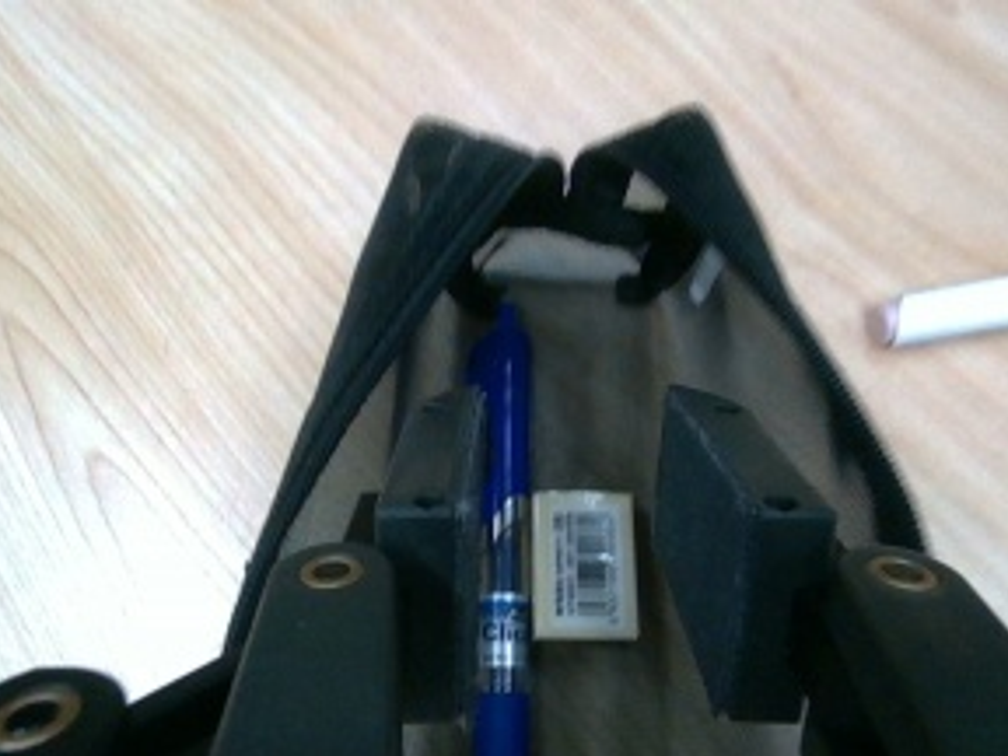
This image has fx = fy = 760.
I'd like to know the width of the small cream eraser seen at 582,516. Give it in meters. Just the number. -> 0.022
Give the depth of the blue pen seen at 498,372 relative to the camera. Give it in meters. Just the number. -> 0.188
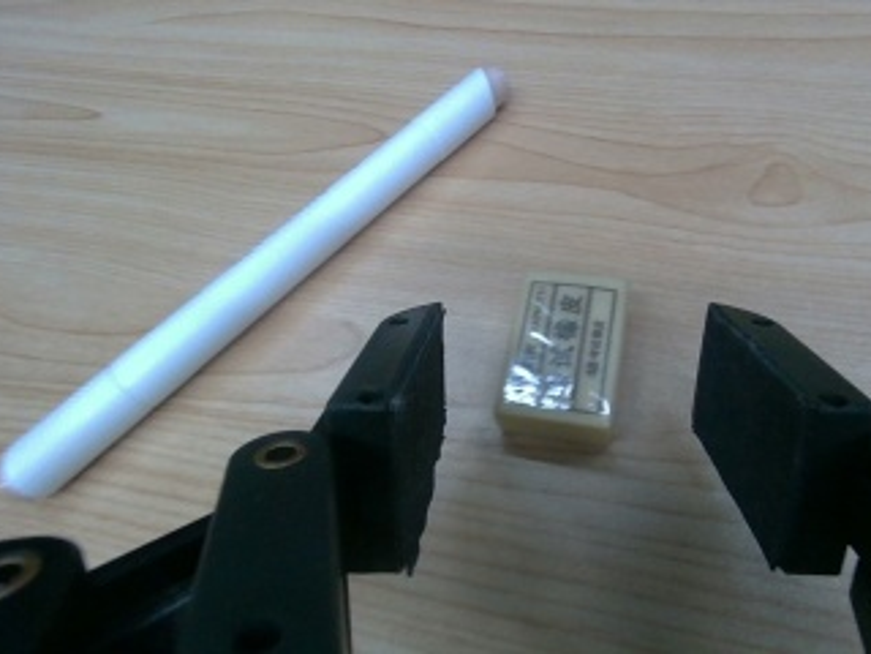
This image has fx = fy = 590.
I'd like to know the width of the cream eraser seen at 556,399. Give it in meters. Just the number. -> 0.021
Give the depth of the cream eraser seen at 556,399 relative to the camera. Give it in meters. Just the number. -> 0.110
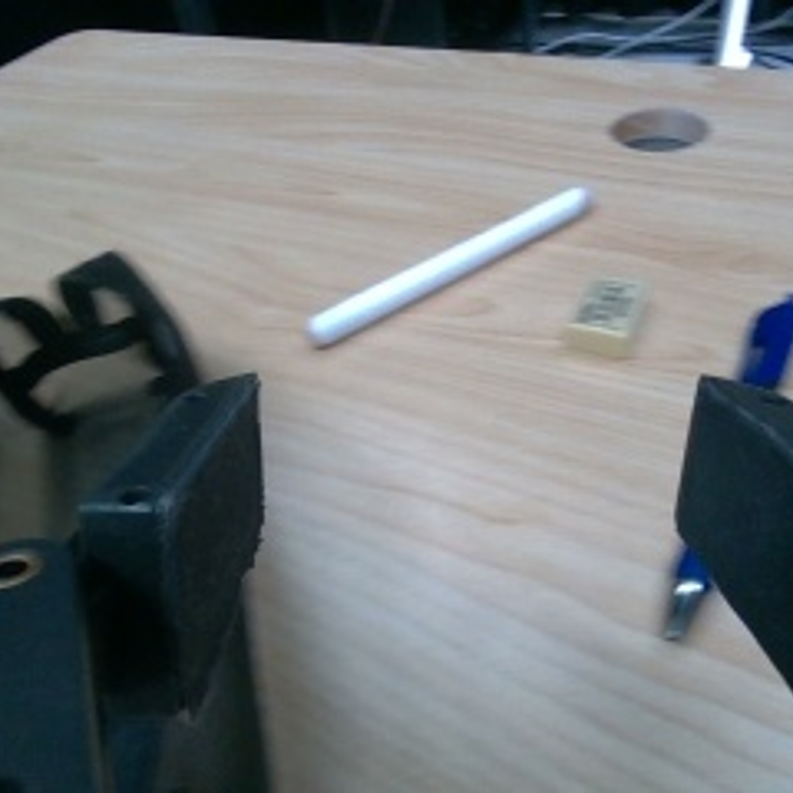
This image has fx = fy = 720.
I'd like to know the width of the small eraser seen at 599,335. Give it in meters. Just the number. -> 0.021
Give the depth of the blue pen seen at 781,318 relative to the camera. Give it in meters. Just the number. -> 0.252
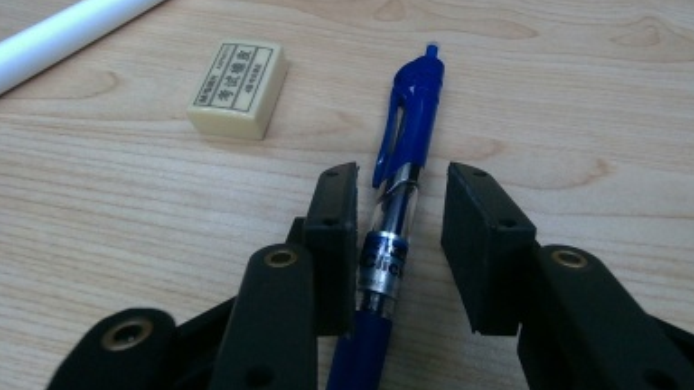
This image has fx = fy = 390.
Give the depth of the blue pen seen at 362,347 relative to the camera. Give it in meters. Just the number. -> 0.077
